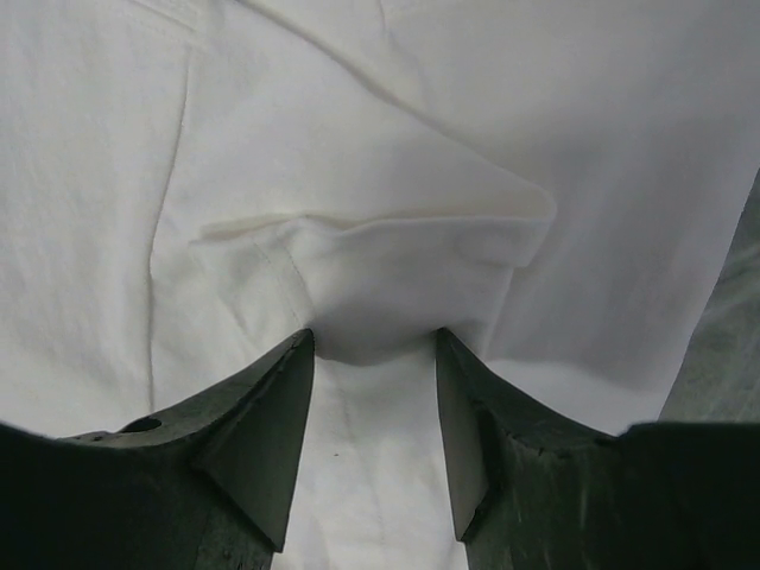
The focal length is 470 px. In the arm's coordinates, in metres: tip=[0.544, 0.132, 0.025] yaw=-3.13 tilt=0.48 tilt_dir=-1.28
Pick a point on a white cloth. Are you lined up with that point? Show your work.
White cloth: pixel (233, 175)
Spot straight below the gripper: (374, 336)
Offset right in the image ≈ -0.042 m
Offset up in the image ≈ 0.051 m
Image right, in the arm's axes = (cos(yaw), sin(yaw)) = (cos(-3.13), sin(-3.13)) = (-1.000, -0.012)
Image up, in the arm's axes = (-sin(yaw), cos(yaw)) = (0.012, -1.000)
Move = offset right * image right + offset up * image up = -0.042 * (-1.000, -0.012) + 0.051 * (0.012, -1.000) = (0.043, -0.050) m
Goal = tip + move = (0.544, 0.132) + (0.043, -0.050) = (0.587, 0.082) m
Length of the move = sqrt(0.043^2 + (-0.050)^2) = 0.066 m
Lined up (within 0.02 m)? 0.066 >= 0.02, so no
